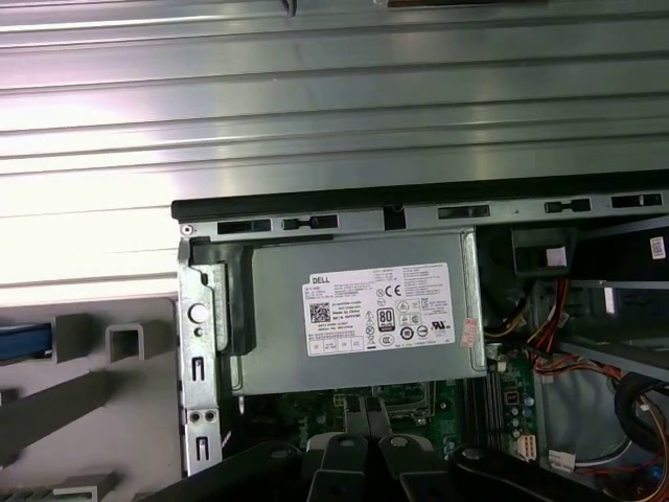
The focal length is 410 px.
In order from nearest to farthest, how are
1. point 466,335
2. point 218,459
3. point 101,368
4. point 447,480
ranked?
point 447,480, point 218,459, point 466,335, point 101,368

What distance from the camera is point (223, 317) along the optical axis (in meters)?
0.20

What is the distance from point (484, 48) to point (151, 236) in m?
0.36

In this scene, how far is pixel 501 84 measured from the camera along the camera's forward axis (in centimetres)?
38.8

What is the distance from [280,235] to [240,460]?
12.5 cm

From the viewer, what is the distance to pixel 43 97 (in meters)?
0.38

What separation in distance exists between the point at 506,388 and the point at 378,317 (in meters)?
0.20

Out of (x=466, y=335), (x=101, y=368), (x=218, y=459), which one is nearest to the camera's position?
(x=218, y=459)

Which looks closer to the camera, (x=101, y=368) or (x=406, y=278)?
(x=406, y=278)

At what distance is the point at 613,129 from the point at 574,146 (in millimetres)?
42

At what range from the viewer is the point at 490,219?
0.21 m

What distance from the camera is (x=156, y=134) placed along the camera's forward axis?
1.247 feet

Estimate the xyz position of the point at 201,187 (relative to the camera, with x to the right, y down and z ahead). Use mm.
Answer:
(-122, -63, 378)

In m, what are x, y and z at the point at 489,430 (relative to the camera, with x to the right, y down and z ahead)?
(0.131, 0.147, 0.347)

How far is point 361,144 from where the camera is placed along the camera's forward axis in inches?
15.07

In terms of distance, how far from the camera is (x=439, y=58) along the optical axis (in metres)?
0.39

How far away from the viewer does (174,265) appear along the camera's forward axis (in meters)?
0.37

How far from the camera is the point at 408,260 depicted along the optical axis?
0.715 feet

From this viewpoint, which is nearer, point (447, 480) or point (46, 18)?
point (447, 480)

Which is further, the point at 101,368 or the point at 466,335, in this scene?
the point at 101,368

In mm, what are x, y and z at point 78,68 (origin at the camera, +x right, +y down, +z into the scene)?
(-239, -176, 382)

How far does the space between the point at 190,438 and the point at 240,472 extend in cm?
11.9
